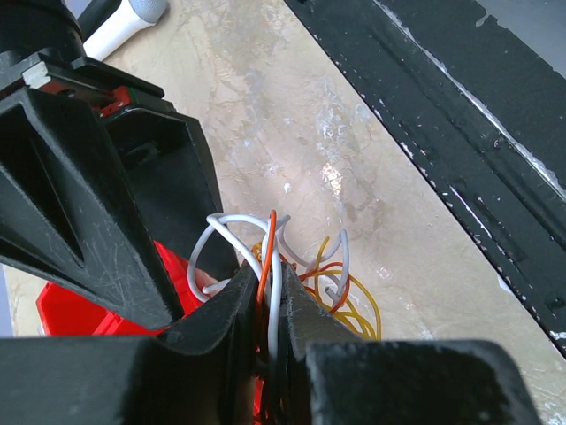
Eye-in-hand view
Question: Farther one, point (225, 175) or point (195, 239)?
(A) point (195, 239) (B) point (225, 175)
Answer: B

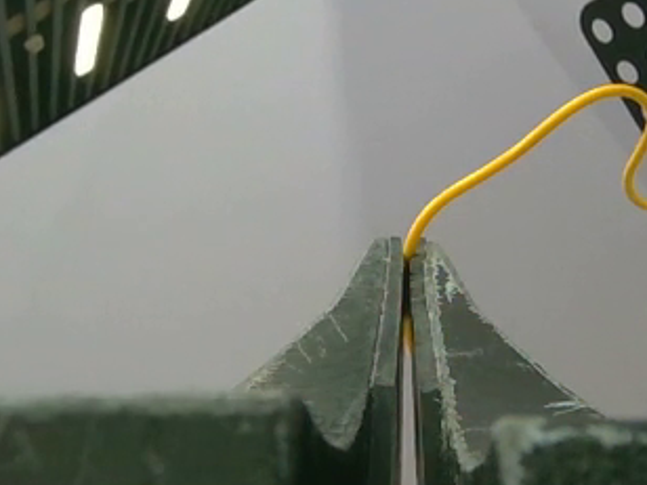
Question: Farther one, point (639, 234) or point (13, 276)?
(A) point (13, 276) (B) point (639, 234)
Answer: B

